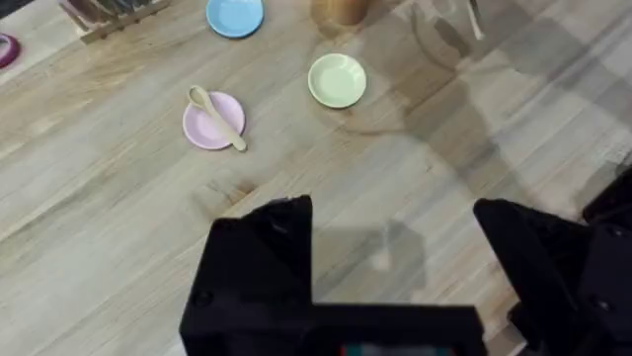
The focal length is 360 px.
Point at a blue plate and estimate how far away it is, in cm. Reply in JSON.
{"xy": [233, 15], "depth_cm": 50.8}
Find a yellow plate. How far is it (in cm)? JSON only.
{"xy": [337, 77], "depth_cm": 49.6}
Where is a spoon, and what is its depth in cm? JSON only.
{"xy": [198, 95], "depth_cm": 47.1}
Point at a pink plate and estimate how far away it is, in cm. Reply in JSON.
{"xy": [204, 137], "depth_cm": 46.8}
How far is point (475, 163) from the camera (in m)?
0.484
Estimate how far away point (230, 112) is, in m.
0.475
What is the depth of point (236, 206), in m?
0.457
